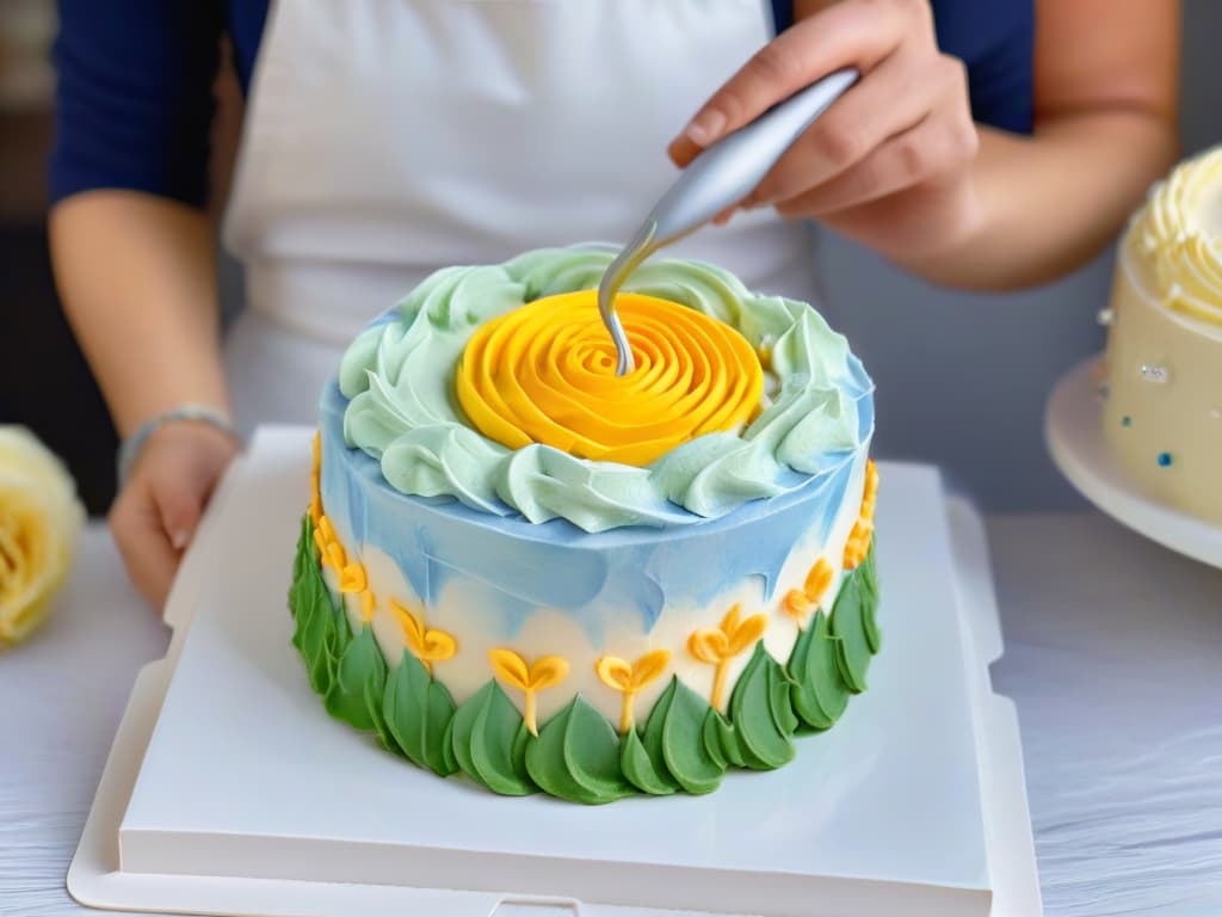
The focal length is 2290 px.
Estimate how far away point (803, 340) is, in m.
0.753
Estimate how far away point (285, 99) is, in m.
0.953
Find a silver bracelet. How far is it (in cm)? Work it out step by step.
Location: (160, 422)
Endpoints: (118, 454), (220, 411)
Size in pixels = √((220 − 118)² + (454 − 411)²) = 111 px
True size ≈ 4.5 cm
Depth = focal length × true size / size in pixels = 2290 × 4.5 / 111 = 92.8 cm
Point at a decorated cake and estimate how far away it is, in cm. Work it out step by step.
Location: (593, 531)
Endpoints: (295, 566), (871, 503)
Size in pixels = √((871 − 295)² + (566 − 503)²) = 579 px
True size ≈ 18.1 cm
Depth = focal length × true size / size in pixels = 2290 × 18.1 / 579 = 71.6 cm
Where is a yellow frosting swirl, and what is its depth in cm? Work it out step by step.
Location: (587, 391)
Endpoints: (457, 375), (763, 380)
Size in pixels = √((763 − 457)² + (380 − 375)²) = 306 px
True size ≈ 9.7 cm
Depth = focal length × true size / size in pixels = 2290 × 9.7 / 306 = 72.6 cm
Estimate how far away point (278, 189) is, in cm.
97.5
